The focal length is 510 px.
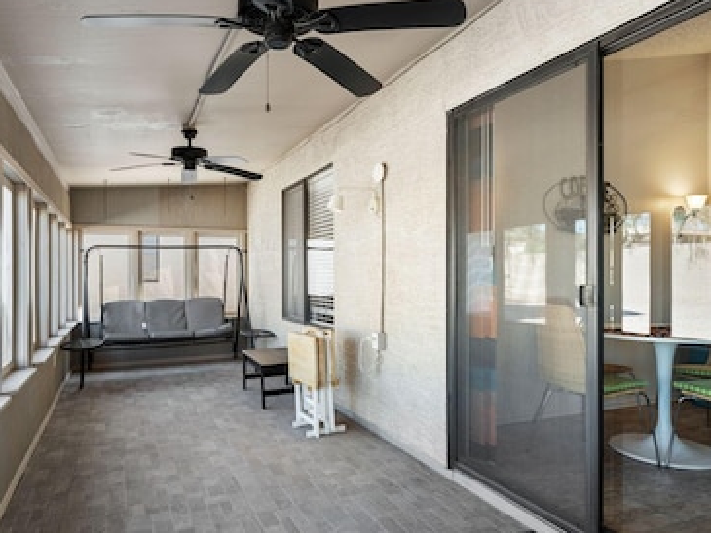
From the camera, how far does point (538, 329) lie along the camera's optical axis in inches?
105

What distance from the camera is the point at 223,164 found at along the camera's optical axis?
17.7ft

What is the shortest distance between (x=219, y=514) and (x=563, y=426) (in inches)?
72.1

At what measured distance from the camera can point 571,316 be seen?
2.48 meters

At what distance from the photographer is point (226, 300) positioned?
828 cm

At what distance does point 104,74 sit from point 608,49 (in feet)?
10.1

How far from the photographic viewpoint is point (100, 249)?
7688 mm

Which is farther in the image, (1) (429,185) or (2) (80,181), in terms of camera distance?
(2) (80,181)

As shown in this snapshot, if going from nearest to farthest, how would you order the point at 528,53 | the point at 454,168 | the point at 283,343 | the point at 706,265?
the point at 706,265 → the point at 528,53 → the point at 454,168 → the point at 283,343

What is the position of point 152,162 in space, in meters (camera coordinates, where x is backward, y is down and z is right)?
(-6.27, -1.31, -2.57)

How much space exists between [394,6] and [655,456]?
2522 millimetres

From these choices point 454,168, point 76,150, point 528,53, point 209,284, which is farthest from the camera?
point 209,284

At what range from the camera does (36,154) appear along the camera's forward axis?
456cm

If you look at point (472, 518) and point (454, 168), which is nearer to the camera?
point (472, 518)

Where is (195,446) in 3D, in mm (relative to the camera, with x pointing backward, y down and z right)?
(-3799, 1364, -1222)

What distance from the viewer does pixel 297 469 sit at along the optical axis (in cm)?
337

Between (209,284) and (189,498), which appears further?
(209,284)

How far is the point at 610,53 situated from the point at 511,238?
38.4 inches

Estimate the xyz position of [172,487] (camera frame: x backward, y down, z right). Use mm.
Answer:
(-3057, 1351, -1129)

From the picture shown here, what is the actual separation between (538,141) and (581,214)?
0.48 meters

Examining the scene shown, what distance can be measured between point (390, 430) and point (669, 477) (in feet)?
5.98

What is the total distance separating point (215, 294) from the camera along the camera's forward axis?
8.25 m

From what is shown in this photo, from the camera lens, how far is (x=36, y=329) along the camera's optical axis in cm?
474
